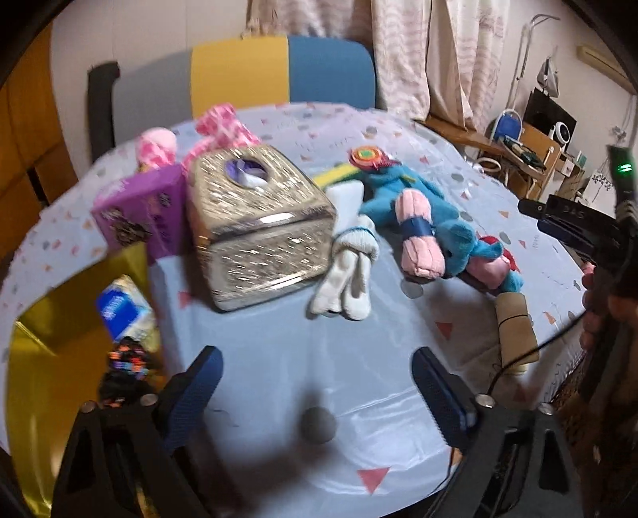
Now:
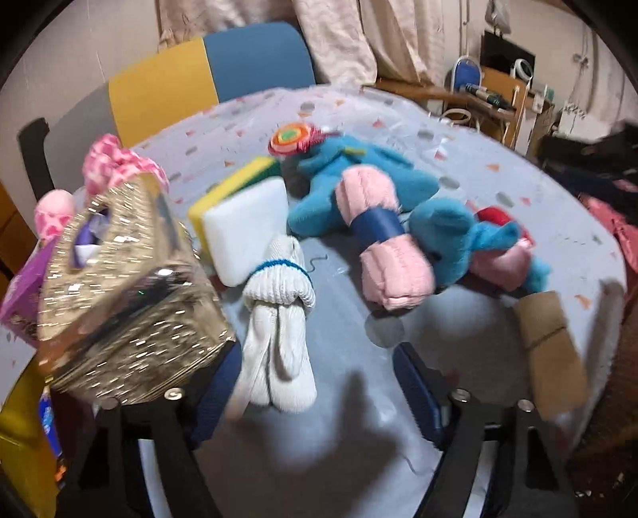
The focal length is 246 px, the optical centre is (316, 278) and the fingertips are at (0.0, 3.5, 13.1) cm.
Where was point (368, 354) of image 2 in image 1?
[401, 299]
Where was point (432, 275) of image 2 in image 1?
[444, 264]
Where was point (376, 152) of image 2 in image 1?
[422, 183]
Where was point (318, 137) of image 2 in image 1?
[386, 162]
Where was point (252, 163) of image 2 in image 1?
[344, 166]
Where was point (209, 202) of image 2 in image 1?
[324, 181]
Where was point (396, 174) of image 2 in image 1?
[433, 200]
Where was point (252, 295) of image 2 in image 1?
[345, 242]
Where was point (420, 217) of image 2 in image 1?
[443, 228]
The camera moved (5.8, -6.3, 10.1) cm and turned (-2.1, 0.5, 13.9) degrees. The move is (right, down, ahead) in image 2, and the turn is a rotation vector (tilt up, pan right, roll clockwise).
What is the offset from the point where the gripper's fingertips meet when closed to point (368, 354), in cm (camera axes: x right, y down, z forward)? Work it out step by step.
Same point in image 1: (401, 299)
Lens distortion: small
Corrected for the turn = (401, 299) rotated by (2.1, -0.5, -13.9) degrees = (400, 269)
Shift in y = 269 − 354 = -85 px
Pixels from centre = 269 − 278 = -9 px
Depth = (focal length × move down − pixels from centre × move ahead) / shift = (246 × (-6.3) − (-9) × 10.1) / (-85) = (-1549.8 − (-90.9)) / (-85) = -1458.9 / (-85) = 17.2 cm
Right of the camera ≈ 3.8 cm
Down from the camera ≈ 5.6 cm
From the fingertips = (right, down, depth) − fingertips = (3.8, 5.6, 17.2) − (0.0, 3.5, 13.1) = (3.8, 2.1, 4.1) cm
Is that point where the fingertips would close? no
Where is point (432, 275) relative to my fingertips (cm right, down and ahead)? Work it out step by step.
Same point in image 1: (444, 264)
Lens distortion: too large to triangulate
Depth ≈ 17.3 cm
Right of the camera ≈ 8.8 cm
Down from the camera ≈ -0.2 cm
From the fingertips = (right, down, depth) − fingertips = (8.8, -0.2, 17.3) − (0.0, 3.5, 13.1) = (8.8, -3.7, 4.2) cm
Is that point where the fingertips would close? no
